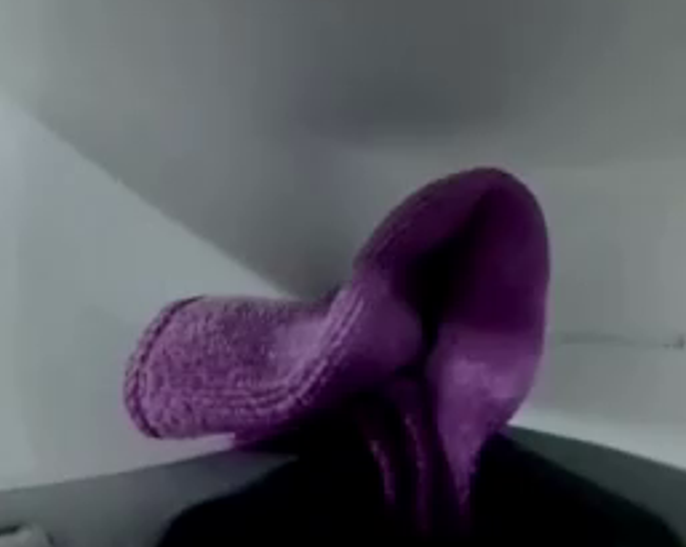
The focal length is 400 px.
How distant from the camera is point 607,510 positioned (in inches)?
2.12

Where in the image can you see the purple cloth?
(425,308)

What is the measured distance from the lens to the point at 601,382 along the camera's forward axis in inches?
5.02

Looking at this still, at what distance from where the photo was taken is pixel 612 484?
59mm

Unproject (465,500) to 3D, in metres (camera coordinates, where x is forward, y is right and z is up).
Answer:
(0.088, 0.027, -0.055)

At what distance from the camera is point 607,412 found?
0.411ft

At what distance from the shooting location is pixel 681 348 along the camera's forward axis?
10.8cm

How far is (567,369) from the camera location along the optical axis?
0.455ft

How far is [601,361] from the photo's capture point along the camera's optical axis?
0.420ft

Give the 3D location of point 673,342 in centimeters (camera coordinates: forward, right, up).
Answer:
(11.0, 11.2, -2.7)

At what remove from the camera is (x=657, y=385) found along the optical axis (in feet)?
0.370

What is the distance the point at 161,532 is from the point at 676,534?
2.98 inches
